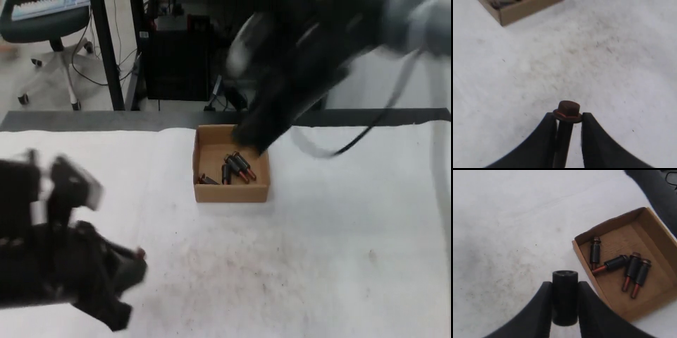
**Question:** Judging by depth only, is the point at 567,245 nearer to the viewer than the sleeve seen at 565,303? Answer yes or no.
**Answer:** No.

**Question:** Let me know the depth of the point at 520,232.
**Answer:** Approximately 33.4 centimetres.

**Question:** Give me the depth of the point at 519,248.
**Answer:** Approximately 32.6 centimetres.

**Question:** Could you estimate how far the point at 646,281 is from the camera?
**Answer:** Approximately 30.9 centimetres.

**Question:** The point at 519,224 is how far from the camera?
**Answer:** Approximately 33.8 centimetres.

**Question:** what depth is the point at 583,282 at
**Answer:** Approximately 11.6 centimetres.

